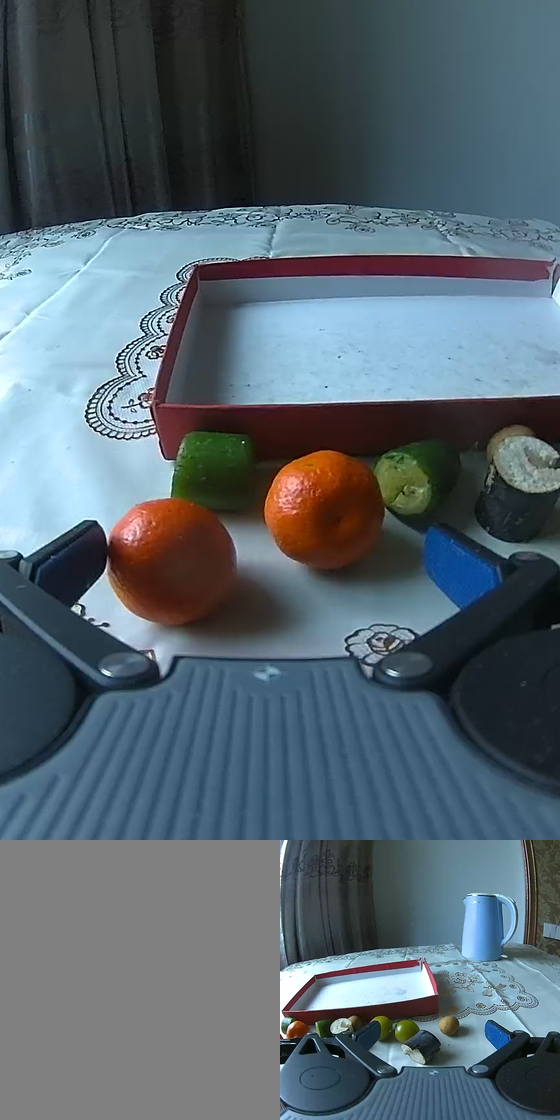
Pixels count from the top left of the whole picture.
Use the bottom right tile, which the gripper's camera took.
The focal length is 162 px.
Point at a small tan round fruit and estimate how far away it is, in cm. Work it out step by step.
Pixel: (449, 1025)
Endpoints: (438, 1025), (459, 1025)
Apparent size = 459 - 438 = 21 px
Actual size ≈ 2.9 cm
Distance = focal length × actual size / apparent size = 162 × 2.9 / 21 = 22.4 cm
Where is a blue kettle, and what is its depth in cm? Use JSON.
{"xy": [486, 926], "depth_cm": 47.8}
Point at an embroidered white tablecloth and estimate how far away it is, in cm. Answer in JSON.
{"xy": [531, 986], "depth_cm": 34.4}
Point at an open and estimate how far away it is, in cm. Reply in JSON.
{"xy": [366, 989], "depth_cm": 34.8}
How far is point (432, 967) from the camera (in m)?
0.48
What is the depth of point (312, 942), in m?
0.76
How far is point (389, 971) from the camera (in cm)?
40.7
